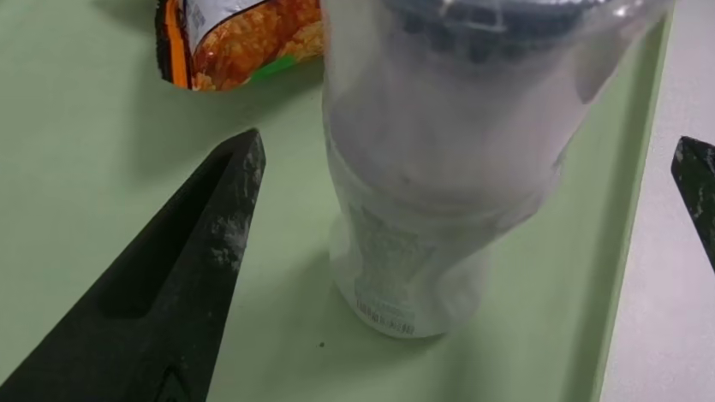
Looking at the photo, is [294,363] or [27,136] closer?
[294,363]

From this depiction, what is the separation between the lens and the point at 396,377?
0.588 feet

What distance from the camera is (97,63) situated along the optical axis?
229 millimetres

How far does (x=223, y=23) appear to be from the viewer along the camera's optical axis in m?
0.171

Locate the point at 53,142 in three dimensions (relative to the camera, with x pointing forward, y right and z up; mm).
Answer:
(215, -110, 22)

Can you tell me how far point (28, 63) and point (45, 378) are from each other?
0.197 m

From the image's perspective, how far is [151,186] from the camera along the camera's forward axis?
20.7 cm

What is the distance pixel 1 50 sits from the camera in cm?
23.2

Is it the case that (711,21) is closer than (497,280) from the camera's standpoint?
No

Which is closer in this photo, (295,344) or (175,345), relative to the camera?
(175,345)

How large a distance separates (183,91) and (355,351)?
0.395 feet

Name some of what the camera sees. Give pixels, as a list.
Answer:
- tube (443, 115)

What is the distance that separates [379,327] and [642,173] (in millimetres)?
118

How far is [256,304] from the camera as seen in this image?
0.190 meters

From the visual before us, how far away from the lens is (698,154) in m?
0.104

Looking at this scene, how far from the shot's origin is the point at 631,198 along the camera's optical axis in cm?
19.7

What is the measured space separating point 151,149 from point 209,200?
12.4cm

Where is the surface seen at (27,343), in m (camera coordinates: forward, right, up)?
(0.187, -0.101, -0.044)
